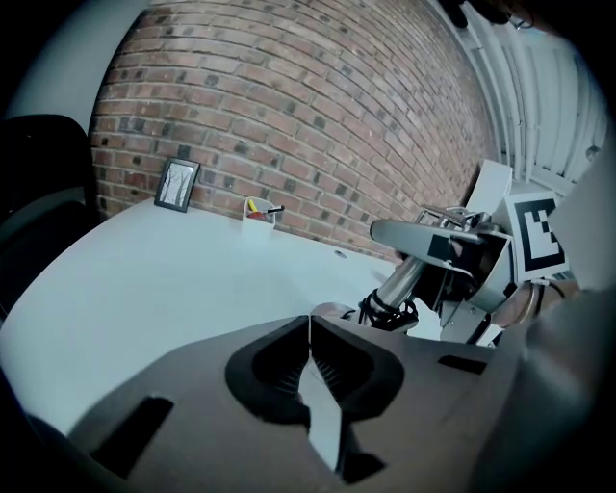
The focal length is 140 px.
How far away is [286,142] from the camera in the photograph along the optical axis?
0.398m

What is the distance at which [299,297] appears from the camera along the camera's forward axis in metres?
0.289

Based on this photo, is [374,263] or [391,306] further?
[374,263]

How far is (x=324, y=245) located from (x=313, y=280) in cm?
27.1

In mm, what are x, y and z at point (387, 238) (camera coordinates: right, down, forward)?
(83, -8, 141)

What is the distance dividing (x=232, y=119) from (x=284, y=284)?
0.483m

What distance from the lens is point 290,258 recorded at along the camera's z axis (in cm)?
40.3

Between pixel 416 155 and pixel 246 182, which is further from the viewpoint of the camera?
pixel 416 155

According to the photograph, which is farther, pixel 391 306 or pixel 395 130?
pixel 395 130

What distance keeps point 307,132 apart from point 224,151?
10.43 inches

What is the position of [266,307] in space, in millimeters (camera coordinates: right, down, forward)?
(-71, 105, 232)

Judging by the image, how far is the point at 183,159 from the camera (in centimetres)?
32.3

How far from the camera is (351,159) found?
48.5cm

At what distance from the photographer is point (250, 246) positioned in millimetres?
374

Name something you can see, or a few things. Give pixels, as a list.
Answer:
- dark cord (391,311)

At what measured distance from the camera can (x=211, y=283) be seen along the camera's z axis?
8.68 inches

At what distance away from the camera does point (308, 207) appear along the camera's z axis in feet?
1.768

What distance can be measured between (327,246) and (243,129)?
515mm
